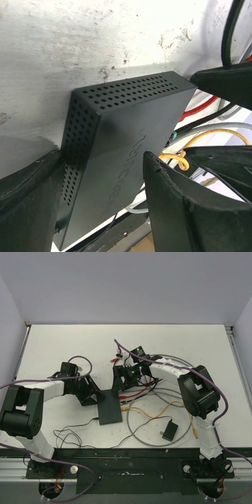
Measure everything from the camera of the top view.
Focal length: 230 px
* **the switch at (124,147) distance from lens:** 15.1 centimetres
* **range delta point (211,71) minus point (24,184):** 10.9 centimetres
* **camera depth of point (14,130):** 11.1 centimetres
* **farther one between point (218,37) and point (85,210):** point (218,37)
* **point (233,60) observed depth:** 27.8 centimetres
